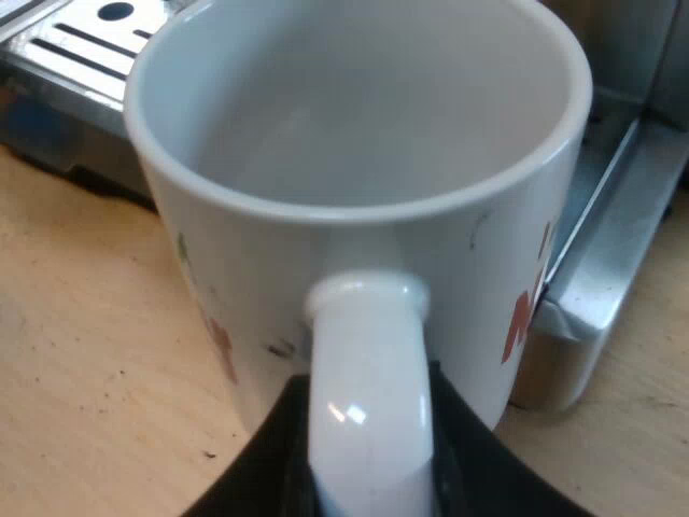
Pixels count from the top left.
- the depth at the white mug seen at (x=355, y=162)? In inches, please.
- 7.2 in
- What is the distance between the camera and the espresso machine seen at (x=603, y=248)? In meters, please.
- 0.238 m
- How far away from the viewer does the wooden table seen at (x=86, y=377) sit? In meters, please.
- 0.276 m
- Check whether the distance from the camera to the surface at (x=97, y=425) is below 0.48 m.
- Yes
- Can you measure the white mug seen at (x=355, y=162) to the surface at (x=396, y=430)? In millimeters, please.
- 110 mm
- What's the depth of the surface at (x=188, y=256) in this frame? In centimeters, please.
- 12.5 cm
